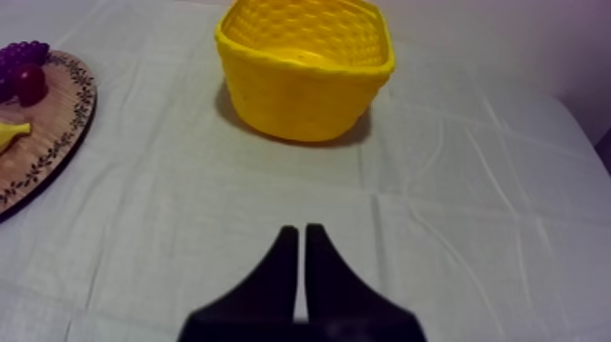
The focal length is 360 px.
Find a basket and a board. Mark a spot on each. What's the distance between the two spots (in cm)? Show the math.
Basket: at (305, 67), depth: about 28.8 cm
Board: at (51, 136), depth: about 29.3 cm
Gap in the image plane: about 27.3 cm
Depth gap = 29.3 - 28.8 = 0.5 cm
Total distance = sqrt(gap in the image plane^2 + depth gap^2) = sqrt(27.3^2 + 0.5^2) = 27.3 cm
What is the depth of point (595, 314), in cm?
30.6
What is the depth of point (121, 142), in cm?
32.3
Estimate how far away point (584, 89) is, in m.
0.672
